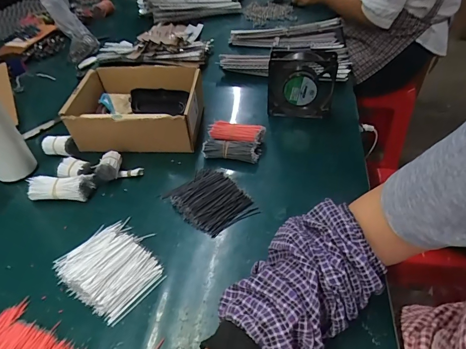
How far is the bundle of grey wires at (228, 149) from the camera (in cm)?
57.0
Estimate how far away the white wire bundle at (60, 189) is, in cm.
51.4
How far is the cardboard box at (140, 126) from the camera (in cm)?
61.8
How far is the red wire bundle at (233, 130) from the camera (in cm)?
58.7
